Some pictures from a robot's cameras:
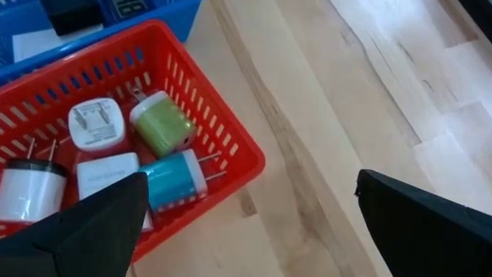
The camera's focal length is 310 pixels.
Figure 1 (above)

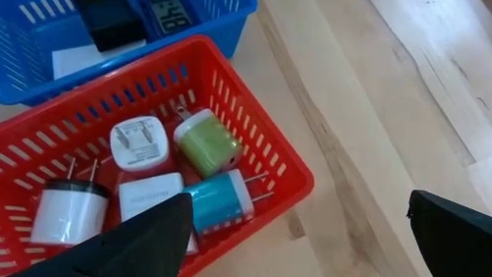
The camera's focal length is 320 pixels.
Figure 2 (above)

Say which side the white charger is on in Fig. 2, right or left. left
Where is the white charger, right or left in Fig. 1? left
